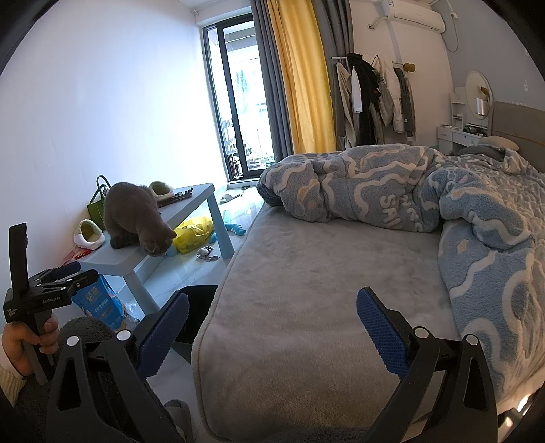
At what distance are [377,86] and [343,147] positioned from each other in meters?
0.754

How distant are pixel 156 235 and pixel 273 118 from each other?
1829 millimetres

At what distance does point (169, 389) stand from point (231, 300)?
0.591 m

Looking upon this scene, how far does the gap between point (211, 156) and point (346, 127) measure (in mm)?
1486

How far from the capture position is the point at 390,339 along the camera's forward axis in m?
0.067

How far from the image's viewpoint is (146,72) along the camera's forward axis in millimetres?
1047

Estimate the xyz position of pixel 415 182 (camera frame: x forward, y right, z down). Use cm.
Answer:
(47.8, 40.2, -13.2)

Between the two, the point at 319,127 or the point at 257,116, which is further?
the point at 257,116

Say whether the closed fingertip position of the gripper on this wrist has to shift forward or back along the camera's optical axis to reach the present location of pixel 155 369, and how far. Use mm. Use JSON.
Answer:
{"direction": "back", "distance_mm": 67}

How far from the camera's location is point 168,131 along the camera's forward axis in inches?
57.03

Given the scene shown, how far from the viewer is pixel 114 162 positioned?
37.29 inches

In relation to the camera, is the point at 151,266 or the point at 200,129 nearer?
the point at 151,266

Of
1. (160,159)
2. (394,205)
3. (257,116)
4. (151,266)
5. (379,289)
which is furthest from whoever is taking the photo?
(257,116)

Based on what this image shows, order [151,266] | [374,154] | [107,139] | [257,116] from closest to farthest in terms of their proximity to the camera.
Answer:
1. [374,154]
2. [107,139]
3. [151,266]
4. [257,116]

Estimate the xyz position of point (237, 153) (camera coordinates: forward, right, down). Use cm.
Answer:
(252.7, -43.8, -97.6)

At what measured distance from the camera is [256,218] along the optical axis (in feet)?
2.222

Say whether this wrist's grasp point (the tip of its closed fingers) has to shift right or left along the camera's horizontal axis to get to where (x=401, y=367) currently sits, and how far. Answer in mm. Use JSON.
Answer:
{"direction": "right", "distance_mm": 48}

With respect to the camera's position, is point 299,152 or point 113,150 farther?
point 299,152

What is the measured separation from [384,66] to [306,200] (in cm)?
199.9

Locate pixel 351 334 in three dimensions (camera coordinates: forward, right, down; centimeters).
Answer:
(24.1, 10.7, 14.1)

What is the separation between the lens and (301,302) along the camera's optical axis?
12.07 inches

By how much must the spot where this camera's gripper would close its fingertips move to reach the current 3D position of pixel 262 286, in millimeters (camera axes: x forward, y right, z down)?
(223, -18, 61)

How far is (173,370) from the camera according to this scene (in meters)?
0.609

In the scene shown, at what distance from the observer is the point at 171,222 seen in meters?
0.721

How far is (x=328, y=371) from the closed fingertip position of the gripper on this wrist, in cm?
16.7

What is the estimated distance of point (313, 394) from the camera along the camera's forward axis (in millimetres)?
182
